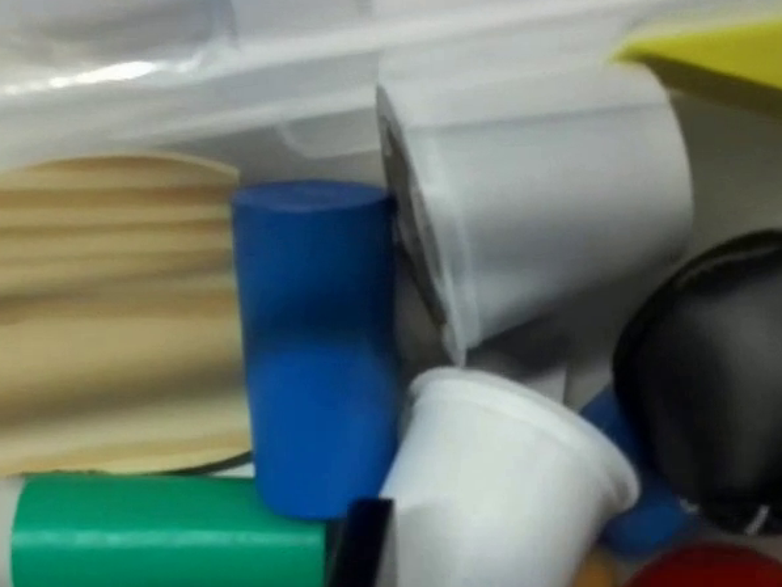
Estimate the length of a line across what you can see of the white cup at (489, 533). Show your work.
Physical size ≈ 3.9 cm
Endpoints: (388, 473), (572, 583)
Size in the image = √((572 − 388)² + (583 − 473)²) = 214 px
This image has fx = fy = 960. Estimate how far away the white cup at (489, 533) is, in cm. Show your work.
Distance = focal length × physical size / size in the image = 960 × 3.9 / 214 = 17.5 cm
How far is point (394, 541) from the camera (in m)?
0.157
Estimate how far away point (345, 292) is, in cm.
17.0
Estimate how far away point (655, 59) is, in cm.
17.0
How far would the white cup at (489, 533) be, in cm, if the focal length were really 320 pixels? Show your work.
Distance = focal length × physical size / size in the image = 320 × 3.9 / 214 = 5.8 cm
